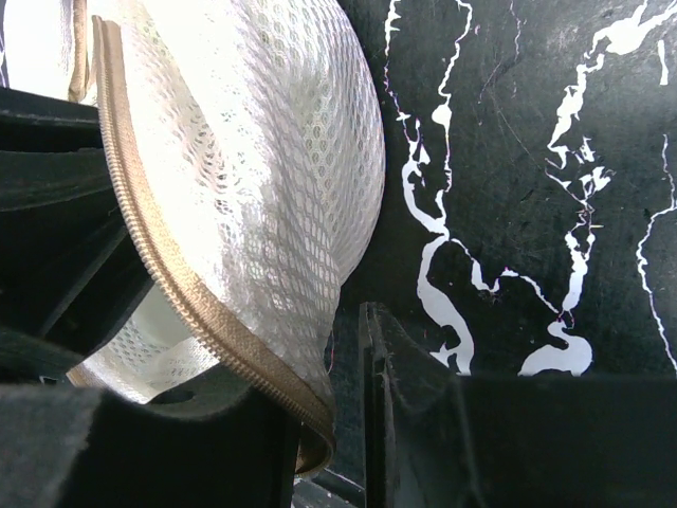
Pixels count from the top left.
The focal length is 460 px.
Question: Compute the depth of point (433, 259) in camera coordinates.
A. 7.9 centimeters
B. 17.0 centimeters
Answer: B.

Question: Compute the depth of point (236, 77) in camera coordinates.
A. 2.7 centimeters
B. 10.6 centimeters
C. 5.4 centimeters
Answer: B.

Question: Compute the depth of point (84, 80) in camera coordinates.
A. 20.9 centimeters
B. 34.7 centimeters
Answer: A.

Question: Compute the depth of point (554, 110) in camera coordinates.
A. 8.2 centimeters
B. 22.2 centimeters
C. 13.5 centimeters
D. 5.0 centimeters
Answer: C.

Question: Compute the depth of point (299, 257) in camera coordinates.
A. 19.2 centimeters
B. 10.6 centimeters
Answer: B.

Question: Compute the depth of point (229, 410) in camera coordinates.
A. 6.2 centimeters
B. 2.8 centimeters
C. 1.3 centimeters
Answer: A.

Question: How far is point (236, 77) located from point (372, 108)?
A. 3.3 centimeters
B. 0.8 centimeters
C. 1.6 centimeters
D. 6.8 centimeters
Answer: D.

